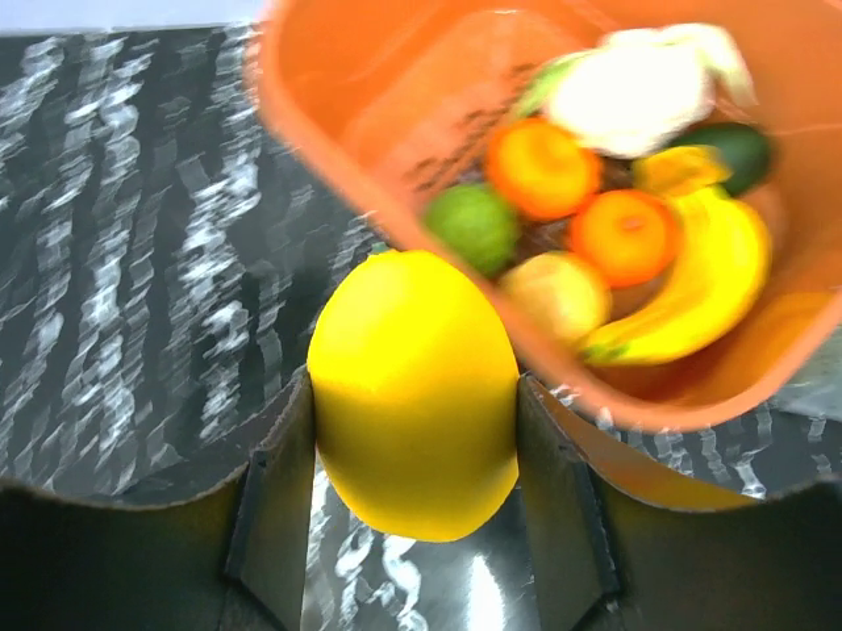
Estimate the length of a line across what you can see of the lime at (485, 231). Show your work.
Real size ≈ 7.2 cm
Edges: (442, 193), (513, 256)
Apparent size = sqrt((513 - 442)^2 + (256 - 193)^2) = 95 px
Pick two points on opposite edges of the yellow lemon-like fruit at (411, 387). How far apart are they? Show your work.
Real size ≈ 7.9 cm
Edges: (410, 251), (414, 539)
Apparent size = sqrt((414 - 410)^2 + (539 - 251)^2) = 288 px
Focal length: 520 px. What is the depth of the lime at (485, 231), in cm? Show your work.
Distance = focal length * real size / apparent size = 520 * 7.2 / 95 = 39.4 cm
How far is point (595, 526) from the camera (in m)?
0.076
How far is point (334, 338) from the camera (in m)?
0.133
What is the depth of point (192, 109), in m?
0.526
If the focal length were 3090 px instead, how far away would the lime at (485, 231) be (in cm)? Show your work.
Distance = focal length * real size / apparent size = 3090 * 7.2 / 95 = 234.2 cm
